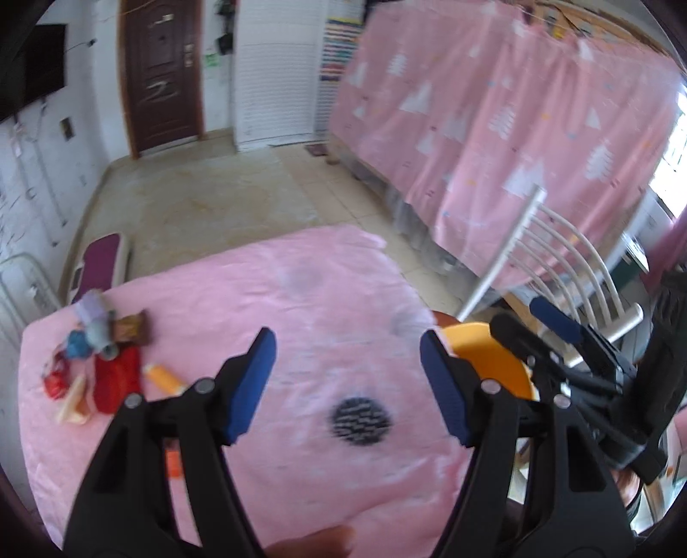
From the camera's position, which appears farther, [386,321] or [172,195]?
[172,195]

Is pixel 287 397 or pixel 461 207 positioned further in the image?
pixel 461 207

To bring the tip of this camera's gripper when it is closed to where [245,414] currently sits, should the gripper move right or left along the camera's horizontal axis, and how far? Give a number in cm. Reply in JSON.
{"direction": "left", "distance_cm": 3.3}

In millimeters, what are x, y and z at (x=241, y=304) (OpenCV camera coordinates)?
(-113, 35, 264)

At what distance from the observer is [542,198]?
446mm

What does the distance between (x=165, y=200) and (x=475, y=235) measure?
6.624 feet

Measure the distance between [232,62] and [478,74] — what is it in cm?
194.4

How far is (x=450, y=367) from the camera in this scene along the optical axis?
0.279 feet

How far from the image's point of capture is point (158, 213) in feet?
4.838

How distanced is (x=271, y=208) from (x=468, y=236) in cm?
119.0

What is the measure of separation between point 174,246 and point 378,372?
4.946 feet

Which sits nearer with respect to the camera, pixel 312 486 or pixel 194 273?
pixel 312 486

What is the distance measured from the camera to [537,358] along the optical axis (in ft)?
0.366

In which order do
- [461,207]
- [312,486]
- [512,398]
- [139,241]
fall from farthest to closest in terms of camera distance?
1. [139,241]
2. [461,207]
3. [312,486]
4. [512,398]

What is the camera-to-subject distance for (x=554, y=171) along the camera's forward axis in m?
0.797

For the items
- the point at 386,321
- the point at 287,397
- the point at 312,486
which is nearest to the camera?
the point at 312,486

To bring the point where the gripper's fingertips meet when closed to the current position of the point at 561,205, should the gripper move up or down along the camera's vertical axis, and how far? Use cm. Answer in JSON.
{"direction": "up", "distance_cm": 30.6}

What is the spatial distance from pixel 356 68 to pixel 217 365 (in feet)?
6.548

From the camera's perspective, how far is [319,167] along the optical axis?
81.45 inches

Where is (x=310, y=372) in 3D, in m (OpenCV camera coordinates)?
(-0.033, 0.093, 0.229)

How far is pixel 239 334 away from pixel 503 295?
1176mm

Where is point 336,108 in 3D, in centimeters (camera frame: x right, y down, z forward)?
(-8.2, -123.7, 174.6)

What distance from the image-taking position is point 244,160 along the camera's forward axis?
2036 millimetres

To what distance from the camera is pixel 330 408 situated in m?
0.209

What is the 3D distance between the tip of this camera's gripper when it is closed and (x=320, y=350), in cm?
12.7

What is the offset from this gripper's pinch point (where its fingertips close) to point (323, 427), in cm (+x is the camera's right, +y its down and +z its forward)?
(-1.9, 9.7, 6.5)

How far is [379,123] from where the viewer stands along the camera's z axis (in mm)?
1483
